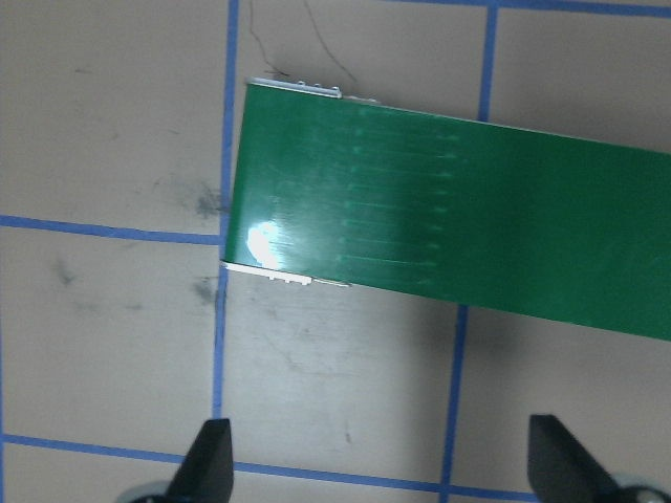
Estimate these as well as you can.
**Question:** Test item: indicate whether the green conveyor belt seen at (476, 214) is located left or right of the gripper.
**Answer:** right

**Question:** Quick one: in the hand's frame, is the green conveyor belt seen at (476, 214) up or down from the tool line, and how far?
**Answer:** 64 millimetres up

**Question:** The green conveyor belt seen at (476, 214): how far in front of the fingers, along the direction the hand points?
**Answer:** 245 millimetres

